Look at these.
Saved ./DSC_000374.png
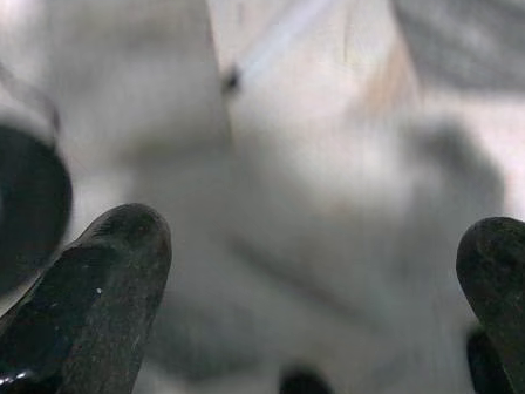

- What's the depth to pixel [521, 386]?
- 3.1 inches
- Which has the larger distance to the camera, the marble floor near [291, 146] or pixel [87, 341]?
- the marble floor near [291, 146]
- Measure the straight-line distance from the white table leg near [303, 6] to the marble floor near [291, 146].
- 7.9 inches
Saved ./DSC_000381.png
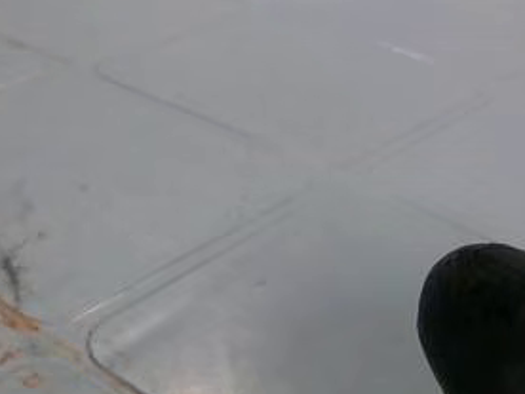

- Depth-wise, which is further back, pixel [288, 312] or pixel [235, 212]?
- pixel [235, 212]
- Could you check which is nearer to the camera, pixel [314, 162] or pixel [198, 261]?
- pixel [198, 261]
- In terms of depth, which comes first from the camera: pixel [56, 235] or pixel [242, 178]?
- pixel [56, 235]
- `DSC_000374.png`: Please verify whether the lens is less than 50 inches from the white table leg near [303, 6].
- yes
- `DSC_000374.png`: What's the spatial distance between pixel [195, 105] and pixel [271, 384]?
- 16.5 inches
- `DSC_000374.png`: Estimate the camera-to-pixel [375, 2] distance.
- 30.1 inches
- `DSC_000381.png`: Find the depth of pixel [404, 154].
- 10.8 inches
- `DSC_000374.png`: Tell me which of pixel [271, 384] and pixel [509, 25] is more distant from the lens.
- pixel [509, 25]
